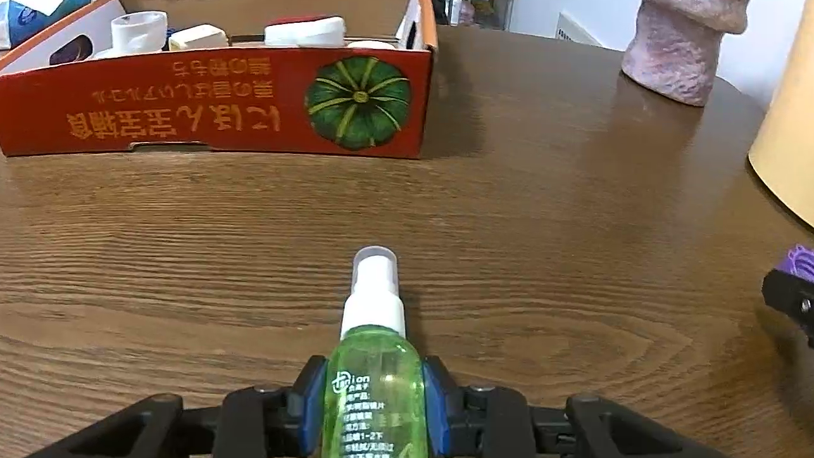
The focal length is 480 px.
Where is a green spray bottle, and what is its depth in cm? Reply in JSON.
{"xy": [376, 400], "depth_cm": 11.9}
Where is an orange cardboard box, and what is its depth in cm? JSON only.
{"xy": [214, 108], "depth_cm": 25.5}
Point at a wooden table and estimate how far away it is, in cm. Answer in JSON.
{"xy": [189, 260], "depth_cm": 21.1}
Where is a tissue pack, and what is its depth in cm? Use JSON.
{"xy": [25, 0], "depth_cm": 29.9}
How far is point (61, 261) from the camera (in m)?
0.205
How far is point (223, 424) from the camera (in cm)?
8.5
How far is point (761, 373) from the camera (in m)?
0.168
